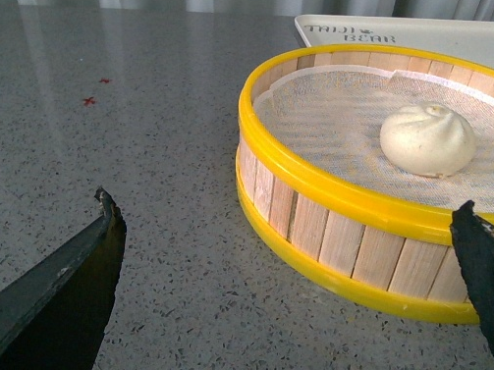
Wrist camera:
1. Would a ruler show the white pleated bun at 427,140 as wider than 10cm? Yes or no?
No.
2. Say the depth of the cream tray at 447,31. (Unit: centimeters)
65cm.
